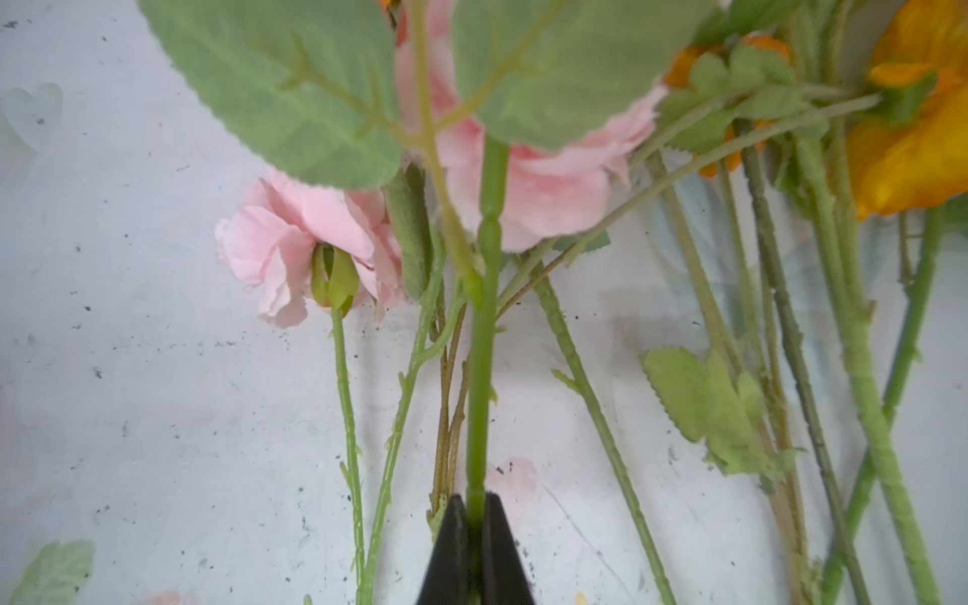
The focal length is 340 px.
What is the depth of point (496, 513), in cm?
8.0
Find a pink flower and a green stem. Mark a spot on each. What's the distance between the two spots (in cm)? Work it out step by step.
Pink flower: at (290, 215), depth ≈ 11.9 cm
Green stem: at (862, 494), depth ≈ 14.2 cm
Difference across the image ≈ 25.0 cm
Depth difference = 14.2 - 11.9 = 2.3 cm
Straight-line distance = sqrt(difference across the image^2 + depth difference^2) = sqrt(25.0^2 + 2.3^2) = 25.1 cm
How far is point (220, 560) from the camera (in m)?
0.163
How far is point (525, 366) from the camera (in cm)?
15.7
